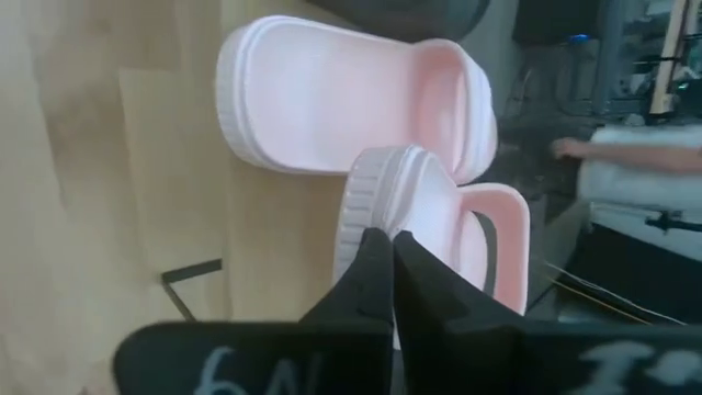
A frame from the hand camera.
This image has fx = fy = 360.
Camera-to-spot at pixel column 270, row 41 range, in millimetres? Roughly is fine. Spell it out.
one hundred eighty-eight millimetres
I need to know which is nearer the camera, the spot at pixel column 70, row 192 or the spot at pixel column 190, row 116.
the spot at pixel column 70, row 192
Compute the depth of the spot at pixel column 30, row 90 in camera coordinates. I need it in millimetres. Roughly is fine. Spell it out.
two hundred thirty-four millimetres
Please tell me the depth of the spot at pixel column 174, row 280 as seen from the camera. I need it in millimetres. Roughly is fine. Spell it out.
three hundred twenty millimetres
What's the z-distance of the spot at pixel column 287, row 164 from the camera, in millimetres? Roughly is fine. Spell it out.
two hundred four millimetres
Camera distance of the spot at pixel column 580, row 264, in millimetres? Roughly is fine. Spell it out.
three thousand four hundred forty-two millimetres
